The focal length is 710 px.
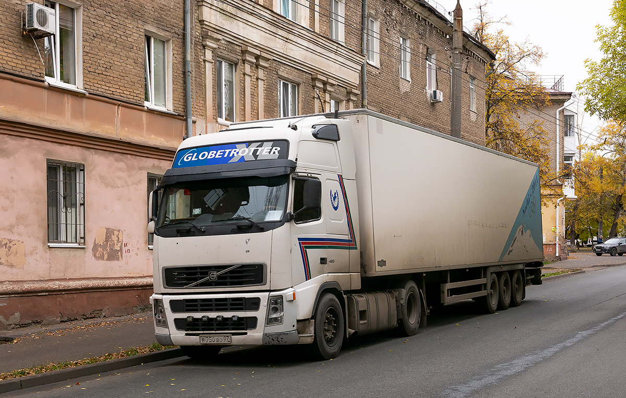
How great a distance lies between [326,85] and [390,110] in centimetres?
489

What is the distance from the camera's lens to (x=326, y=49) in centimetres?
2322

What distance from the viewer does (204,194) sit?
32.2 feet

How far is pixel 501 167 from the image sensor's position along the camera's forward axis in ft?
57.1

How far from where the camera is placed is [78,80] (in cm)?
1481

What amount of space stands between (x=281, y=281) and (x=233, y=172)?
5.34 feet

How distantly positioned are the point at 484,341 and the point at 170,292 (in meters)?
5.07

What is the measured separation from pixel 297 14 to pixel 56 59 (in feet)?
30.9

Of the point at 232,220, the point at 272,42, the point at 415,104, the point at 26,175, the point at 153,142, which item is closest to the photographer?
the point at 232,220

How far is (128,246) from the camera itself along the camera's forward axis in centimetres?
1585

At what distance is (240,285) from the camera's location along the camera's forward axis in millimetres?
9383

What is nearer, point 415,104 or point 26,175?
point 26,175

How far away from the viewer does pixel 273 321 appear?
9273 millimetres

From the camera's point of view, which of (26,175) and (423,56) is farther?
(423,56)

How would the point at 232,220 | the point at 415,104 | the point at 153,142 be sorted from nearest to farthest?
the point at 232,220 < the point at 153,142 < the point at 415,104

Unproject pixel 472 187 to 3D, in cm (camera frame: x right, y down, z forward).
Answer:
(344, -25, 1538)

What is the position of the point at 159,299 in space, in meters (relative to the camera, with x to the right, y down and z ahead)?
(-2.13, 1.39, 9.88)

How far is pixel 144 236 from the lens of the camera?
16312 millimetres

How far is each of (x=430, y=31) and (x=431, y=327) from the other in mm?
20038

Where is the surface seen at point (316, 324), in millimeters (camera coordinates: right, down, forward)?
(53, 1696, 9633)

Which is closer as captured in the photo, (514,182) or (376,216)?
(376,216)

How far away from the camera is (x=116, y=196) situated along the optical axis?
15531 mm

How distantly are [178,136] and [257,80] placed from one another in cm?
379
